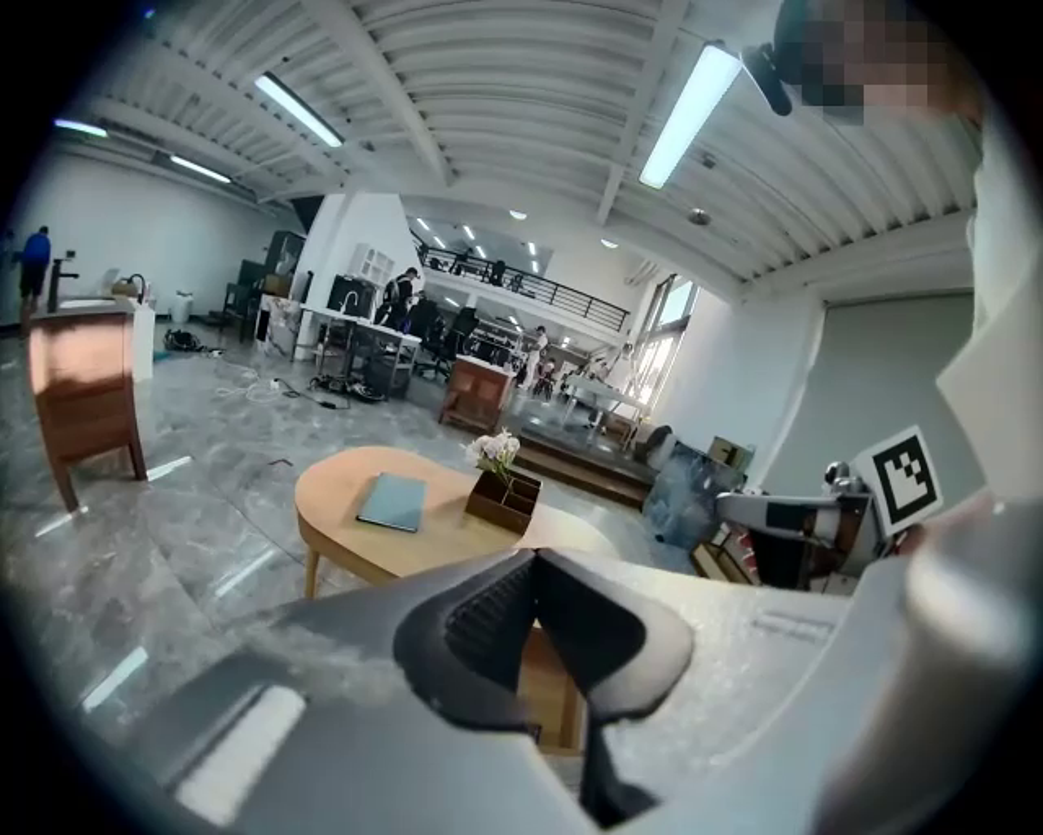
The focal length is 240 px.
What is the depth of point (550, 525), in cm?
77.9
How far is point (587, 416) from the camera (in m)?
4.085
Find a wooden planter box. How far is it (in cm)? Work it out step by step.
Location: (491, 503)
Opposite edges: (473, 487), (533, 508)
Apparent span = √((533 − 473)² + (508 − 487)²) = 64 px
Physical span ≈ 19.2 cm
Distance from the camera = focal length × physical span ÷ apparent span = 240 × 19.2 ÷ 64 = 72.0 cm
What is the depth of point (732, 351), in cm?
223.3
